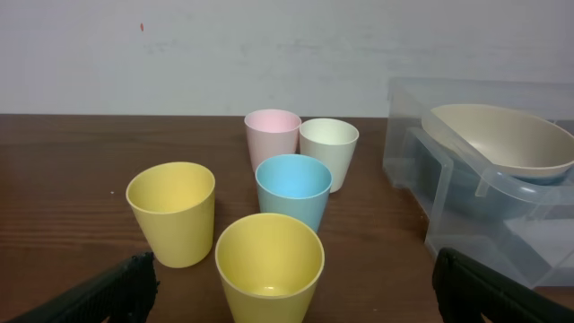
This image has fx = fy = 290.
Q: how far is the blue cup at (293, 178) away from the gripper tips
In millimeters, please. Tell me briefly.
A: 228 millimeters away.
Q: With 73 millimeters more along my pointing direction, would I still be short of the yellow cup at (170, 193)? True or false?
A: true
Q: From the wrist camera, does the yellow cup at (170, 193) show up left or right of the gripper? Tell me briefly.
A: Should be left.
Q: Looking at the gripper, is the container at (500, 216) off to its left or its right? Tell me briefly.
A: Should be right.
